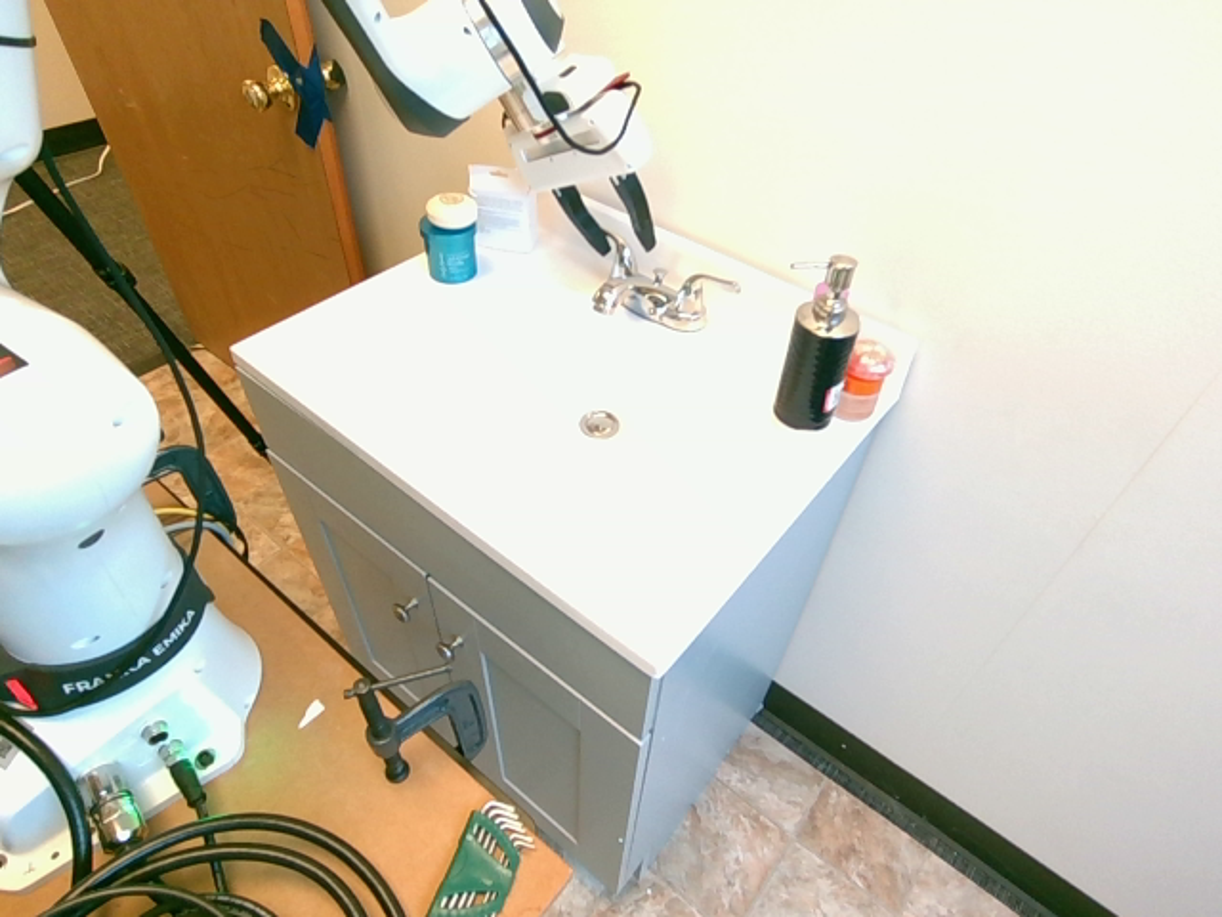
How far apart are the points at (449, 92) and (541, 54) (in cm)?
9.0
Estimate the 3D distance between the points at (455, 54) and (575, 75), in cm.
13.3
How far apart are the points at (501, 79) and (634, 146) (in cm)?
14.6
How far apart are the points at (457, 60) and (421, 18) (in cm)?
4.8
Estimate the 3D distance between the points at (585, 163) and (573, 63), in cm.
9.5
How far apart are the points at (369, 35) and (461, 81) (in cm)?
8.8
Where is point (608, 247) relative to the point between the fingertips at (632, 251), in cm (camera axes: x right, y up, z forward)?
-3.0, 1.2, 2.7
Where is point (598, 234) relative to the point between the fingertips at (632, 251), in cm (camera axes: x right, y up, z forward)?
-4.1, 2.5, 1.7
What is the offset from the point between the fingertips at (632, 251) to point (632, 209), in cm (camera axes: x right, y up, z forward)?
-0.2, 2.6, -7.3
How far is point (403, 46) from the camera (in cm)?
65.2
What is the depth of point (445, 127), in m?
0.713
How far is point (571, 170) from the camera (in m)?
0.834
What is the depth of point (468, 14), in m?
0.657
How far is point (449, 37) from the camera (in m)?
0.656
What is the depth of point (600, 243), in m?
0.916
